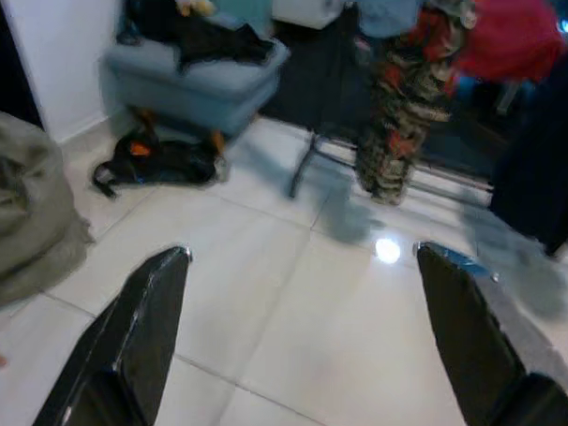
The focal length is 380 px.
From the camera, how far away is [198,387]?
0.86m

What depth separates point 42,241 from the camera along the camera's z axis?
34.95 inches

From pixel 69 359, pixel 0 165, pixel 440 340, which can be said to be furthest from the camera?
pixel 0 165

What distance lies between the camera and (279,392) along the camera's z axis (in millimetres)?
875

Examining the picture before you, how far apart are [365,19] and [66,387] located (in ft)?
3.80

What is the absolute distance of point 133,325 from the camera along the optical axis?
74mm

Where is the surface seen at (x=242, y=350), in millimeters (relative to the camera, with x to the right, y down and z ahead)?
(-103, 337, 938)

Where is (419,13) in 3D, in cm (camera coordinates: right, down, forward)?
(34.3, -50.7, 96.6)

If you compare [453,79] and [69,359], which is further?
[453,79]

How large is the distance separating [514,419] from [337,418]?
885 millimetres

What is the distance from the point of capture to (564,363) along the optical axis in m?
0.07

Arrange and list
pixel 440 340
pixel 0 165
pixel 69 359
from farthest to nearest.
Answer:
1. pixel 0 165
2. pixel 440 340
3. pixel 69 359

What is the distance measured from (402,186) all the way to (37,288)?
1063 mm

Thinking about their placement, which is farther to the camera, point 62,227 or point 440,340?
point 62,227

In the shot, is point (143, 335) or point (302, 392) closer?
point (143, 335)

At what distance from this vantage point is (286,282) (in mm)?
1110

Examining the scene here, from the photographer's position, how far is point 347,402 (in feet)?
2.87

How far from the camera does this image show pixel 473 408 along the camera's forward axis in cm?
7.9

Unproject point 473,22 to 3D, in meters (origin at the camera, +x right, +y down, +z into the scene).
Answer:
(0.432, -0.433, 0.866)

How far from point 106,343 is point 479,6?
105.2cm

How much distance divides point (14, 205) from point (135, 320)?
3.062 ft

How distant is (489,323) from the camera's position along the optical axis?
0.245 ft

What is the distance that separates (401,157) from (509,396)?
1.12 metres
